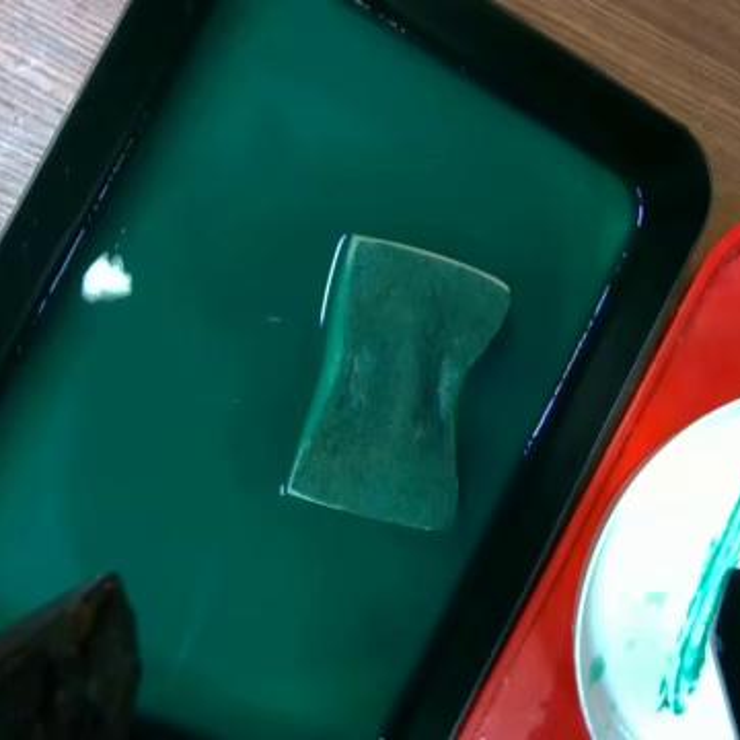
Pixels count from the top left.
(1) What's the distance between the gripper's fingertips and the sponge @ x=395, y=381? (Unit: cm)
Solution: 12.7 centimeters
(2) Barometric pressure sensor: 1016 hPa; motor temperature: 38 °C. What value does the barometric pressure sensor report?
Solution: 1016 hPa.
(3) Relative to my fingertips, how far to the side is the point @ x=17, y=414? (Unit: cm)
Solution: 13.5 centimeters left
(4) How far ahead, along the approach direction, is the point @ x=17, y=414 from the gripper fingers? (Unit: cm)
Solution: 11.9 centimeters
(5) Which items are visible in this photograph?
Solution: The photograph shows a black tray with a green interior, a sponge-like block, a red tray, a white round dish with a green-marked item, and part of a dark object at the lower left, on a wood-grain surface.
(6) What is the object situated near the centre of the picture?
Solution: It is a greenish block with inward-curving sides, resembling a sponge.
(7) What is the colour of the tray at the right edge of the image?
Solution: The tray at the right edge is red.
